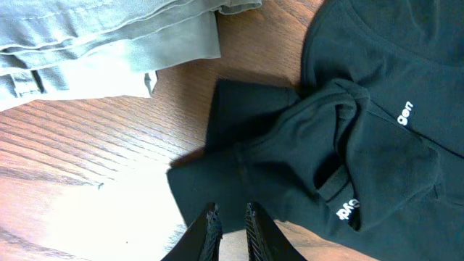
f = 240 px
- After going 30 cm forward, am I still short of the black garment at (x=332, y=151)? Answer yes or no.
- no
- Compared with the jaws, is the black garment at (x=332, y=151) on the left or the right?
- right
- Should you shift left or right to be lined up with the white word at (x=344, y=213)?
- right
- Given the gripper's current pointing direction, how far ahead of the fingertips is the white word at (x=344, y=213)? No need to be exact.
- ~10 cm
